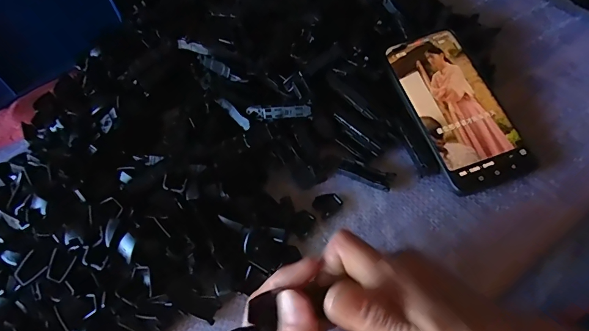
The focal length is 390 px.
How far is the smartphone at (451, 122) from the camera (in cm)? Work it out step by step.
Opposite edges: (410, 41), (500, 184)
Physical size across the line of sight ≈ 15.6 cm
Apparent size = √((500 − 410)² + (184 − 41)²) = 169 px
Distance = focal length × physical size / apparent size = 390 × 15.6 / 169 = 36.0 cm
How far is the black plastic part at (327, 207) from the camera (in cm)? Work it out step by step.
Opposite edges: (316, 210), (336, 193)
Physical size across the line of sight ≈ 2.3 cm
Apparent size = √((336 − 316)² + (210 − 193)²) = 26 px
Distance = focal length × physical size / apparent size = 390 × 2.3 / 26 = 34.5 cm
